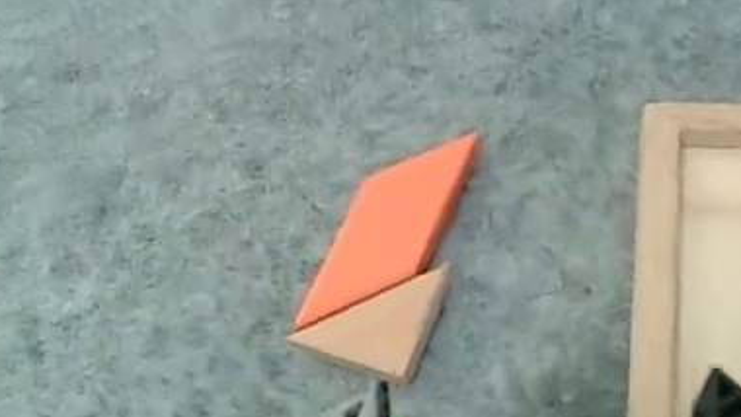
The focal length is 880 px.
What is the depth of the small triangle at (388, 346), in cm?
23.0
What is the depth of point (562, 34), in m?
0.261
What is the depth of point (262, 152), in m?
0.253
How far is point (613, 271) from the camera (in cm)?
22.3
